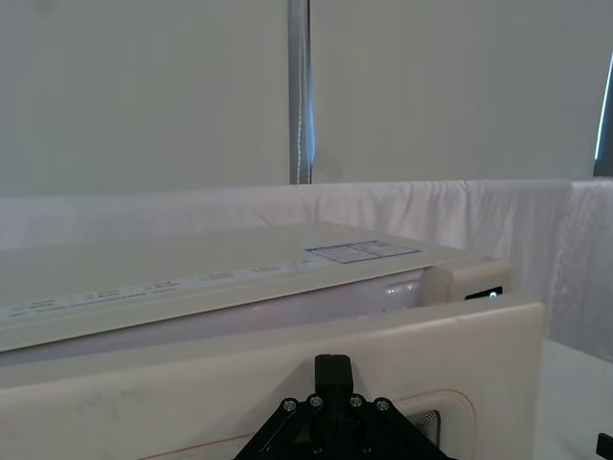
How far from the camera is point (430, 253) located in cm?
34.3

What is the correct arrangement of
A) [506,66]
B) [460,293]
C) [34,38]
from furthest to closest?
[506,66], [34,38], [460,293]

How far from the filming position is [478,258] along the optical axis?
1.080 ft

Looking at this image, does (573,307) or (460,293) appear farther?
(573,307)

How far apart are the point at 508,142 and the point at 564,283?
1.484ft

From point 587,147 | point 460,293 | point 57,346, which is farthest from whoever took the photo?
point 587,147

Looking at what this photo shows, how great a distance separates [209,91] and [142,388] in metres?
0.698

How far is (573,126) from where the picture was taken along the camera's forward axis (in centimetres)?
130.4

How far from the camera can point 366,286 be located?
0.260m

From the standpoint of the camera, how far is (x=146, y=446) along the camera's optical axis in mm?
155

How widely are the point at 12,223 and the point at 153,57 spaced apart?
0.406m

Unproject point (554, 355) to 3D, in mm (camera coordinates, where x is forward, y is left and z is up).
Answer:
(686, -447, -227)

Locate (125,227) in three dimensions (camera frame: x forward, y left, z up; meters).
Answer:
(0.489, 0.237, 0.004)

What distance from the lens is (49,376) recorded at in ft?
0.494

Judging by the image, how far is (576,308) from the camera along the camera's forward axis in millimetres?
1042

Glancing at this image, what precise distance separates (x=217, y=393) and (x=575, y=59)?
1553mm

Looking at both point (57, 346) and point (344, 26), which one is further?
point (344, 26)

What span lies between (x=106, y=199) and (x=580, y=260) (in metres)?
1.142

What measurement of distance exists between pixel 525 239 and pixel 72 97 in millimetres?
985

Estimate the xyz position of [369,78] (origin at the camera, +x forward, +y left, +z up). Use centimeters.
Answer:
(91.0, -14.5, 36.8)

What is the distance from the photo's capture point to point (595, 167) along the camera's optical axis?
4.578ft

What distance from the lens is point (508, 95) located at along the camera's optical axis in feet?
3.716

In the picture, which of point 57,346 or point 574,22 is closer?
point 57,346
